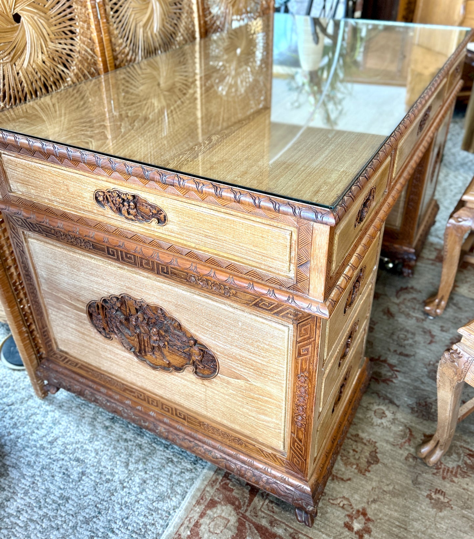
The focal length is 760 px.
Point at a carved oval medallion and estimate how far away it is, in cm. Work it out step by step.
Location: (151, 334)
Edge pixels: (89, 301), (217, 371)
Apparent size = √((217 - 89)² + (371 - 301)²) = 146 px
Actual size ≈ 27.0 cm
Distance from the camera = focal length × actual size / apparent size = 760 × 27.0 / 146 = 140.5 cm
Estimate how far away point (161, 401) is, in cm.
149.1
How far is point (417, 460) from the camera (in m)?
1.55
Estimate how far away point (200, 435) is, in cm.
145.5
